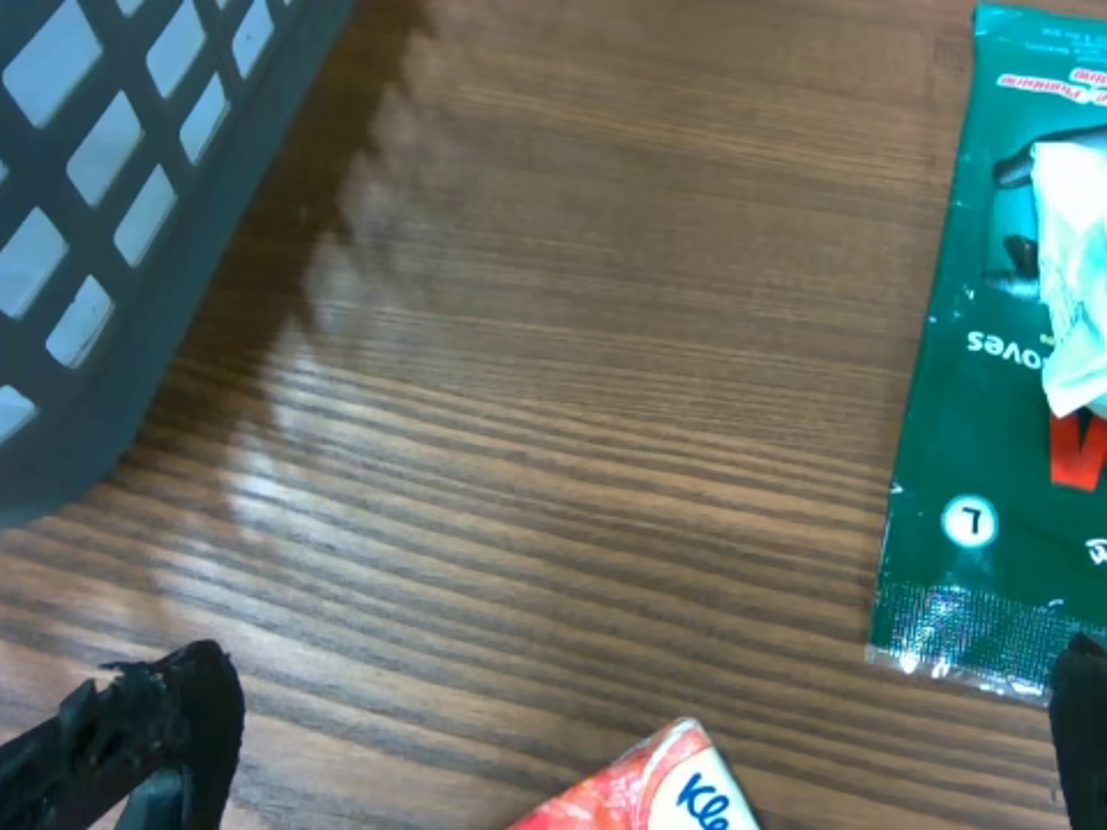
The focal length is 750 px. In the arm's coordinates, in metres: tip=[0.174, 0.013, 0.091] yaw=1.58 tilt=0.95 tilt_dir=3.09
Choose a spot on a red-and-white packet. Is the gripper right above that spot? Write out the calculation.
Red-and-white packet: pixel (665, 791)
Where the gripper would land: (622, 746)
Offset right in the picture ≈ 0.009 m
Offset up in the picture ≈ -0.011 m
Picture right, in the arm's axes = (cos(yaw), sin(yaw)) = (cos(1.58), sin(1.58)) = (-0.009, 1.000)
Picture up, in the arm's axes = (-sin(yaw), cos(yaw)) = (-1.000, -0.009)
Move = offset right * picture right + offset up * picture up = 0.009 * (-0.009, 1.000) + (-0.011) * (-1.000, -0.009) = (0.011, 0.009) m
Goal = tip + move = (0.174, 0.013) + (0.011, 0.009) = (0.185, 0.022) m
Distance to move = sqrt(0.011^2 + 0.009^2) = 0.014 m
Lined up (within 0.02 m)? 0.014 < 0.02, so yes
